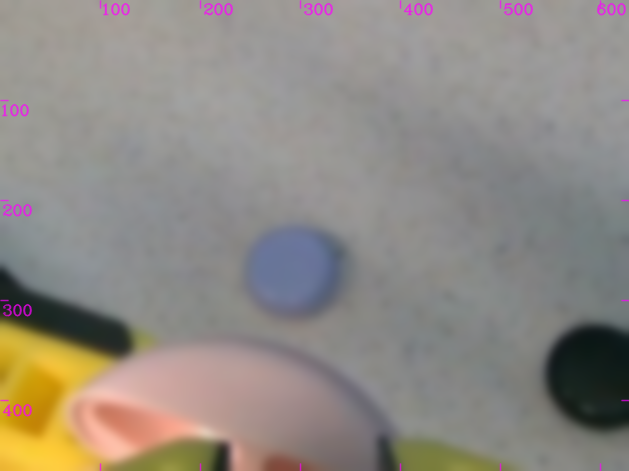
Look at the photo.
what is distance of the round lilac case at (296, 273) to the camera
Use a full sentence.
From where the picture was taken, the round lilac case at (296, 273) is about 18.0 in away.
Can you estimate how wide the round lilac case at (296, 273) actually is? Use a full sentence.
The round lilac case at (296, 273) has a width of 2.0 in.
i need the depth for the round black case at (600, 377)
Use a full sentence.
The range from the camera to the round black case at (600, 377) is 15.9 in.
